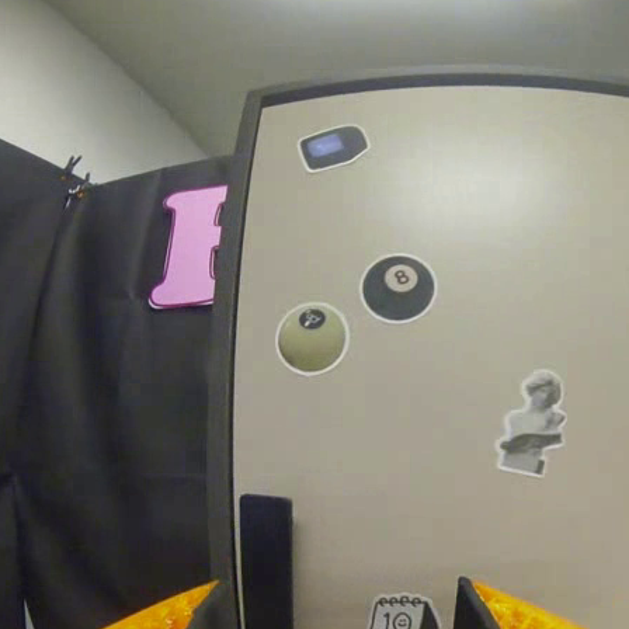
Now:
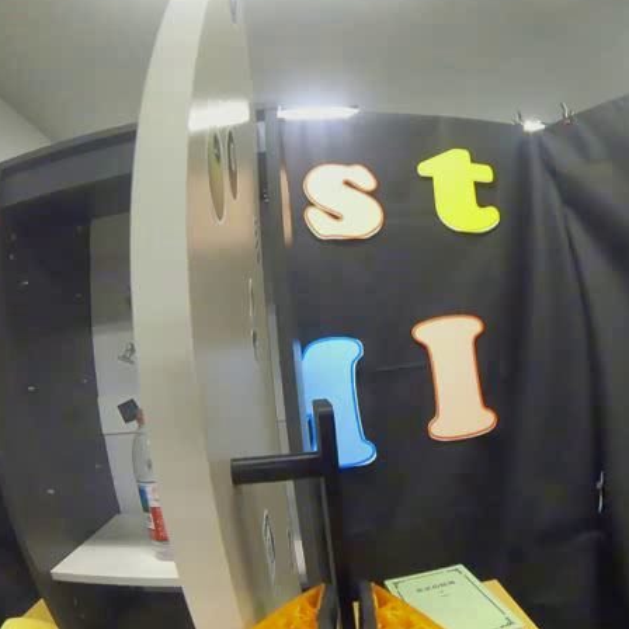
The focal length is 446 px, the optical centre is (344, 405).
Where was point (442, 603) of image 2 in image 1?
out of view
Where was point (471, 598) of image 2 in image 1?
out of view
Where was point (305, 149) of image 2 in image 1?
hidden
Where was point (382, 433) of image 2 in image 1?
out of view
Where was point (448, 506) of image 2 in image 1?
out of view
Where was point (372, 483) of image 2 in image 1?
hidden
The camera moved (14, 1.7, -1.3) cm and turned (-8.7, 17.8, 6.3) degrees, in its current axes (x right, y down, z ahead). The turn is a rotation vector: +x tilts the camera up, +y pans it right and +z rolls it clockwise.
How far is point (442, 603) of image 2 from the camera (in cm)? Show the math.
Same point in image 1: out of view, so can't triangulate
Depth ≈ 68.7 cm
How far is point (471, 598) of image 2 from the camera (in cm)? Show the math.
Same point in image 1: out of view, so can't triangulate
Depth ≈ 68.8 cm
